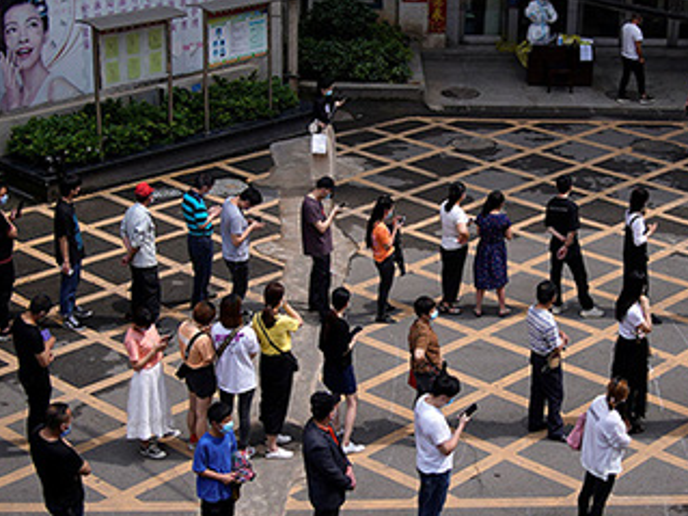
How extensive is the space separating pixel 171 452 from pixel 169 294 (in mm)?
3666

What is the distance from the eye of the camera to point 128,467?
1247 centimetres

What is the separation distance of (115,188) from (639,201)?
8.03 m

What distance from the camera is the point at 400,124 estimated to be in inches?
879

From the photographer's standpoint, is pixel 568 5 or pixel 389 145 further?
pixel 568 5

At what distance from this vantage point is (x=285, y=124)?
21.3 meters

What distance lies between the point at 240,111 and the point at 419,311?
9502 millimetres

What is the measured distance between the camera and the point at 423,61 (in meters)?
25.5

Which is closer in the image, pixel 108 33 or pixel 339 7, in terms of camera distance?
pixel 108 33

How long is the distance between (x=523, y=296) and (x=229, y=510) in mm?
6478

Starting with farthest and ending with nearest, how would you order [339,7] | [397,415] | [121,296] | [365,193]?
[339,7], [365,193], [121,296], [397,415]

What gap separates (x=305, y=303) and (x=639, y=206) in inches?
162

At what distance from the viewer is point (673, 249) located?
17.4m

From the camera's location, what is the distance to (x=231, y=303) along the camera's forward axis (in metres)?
12.0

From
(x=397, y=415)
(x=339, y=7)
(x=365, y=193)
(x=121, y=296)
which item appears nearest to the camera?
(x=397, y=415)

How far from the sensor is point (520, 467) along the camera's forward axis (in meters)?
12.4

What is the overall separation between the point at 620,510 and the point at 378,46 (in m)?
13.8

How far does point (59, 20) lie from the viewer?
19.9 m

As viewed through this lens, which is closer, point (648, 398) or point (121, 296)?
point (648, 398)

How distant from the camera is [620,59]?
84.9ft

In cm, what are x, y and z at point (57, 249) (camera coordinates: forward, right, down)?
(1462, -296, -9)

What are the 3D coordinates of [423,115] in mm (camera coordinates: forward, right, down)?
(22813, 1314, -2340)

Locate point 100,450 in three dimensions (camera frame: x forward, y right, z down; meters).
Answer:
(12.78, -2.21, 1.75)
